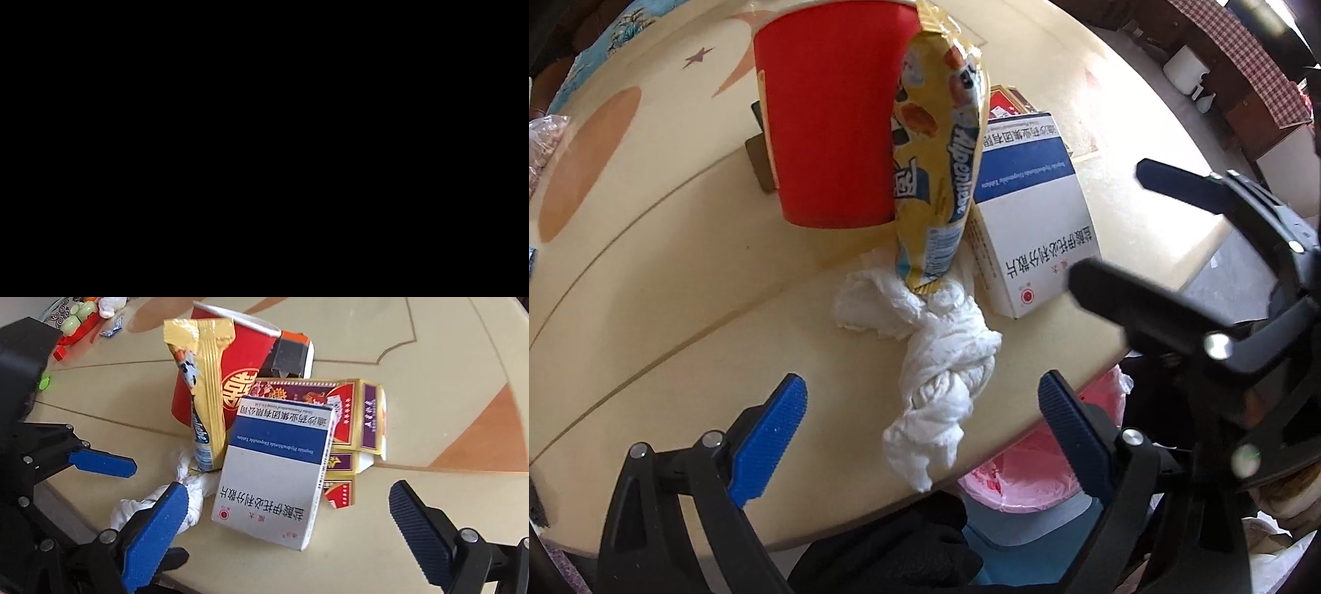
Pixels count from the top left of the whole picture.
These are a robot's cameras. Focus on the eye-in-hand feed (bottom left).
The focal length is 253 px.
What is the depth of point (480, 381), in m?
0.18
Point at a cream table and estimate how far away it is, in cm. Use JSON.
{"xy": [435, 366], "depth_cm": 20.5}
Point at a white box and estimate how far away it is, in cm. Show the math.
Location: (275, 473)
Edge pixels: (258, 539), (289, 401)
Span in pixels = √((289 - 258)² + (539 - 401)²) = 141 px
True span ≈ 8.4 cm
Depth = focal length × true span / span in pixels = 253 × 8.4 / 141 = 15.1 cm
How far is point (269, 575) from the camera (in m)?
0.14
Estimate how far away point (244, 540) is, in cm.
15.2
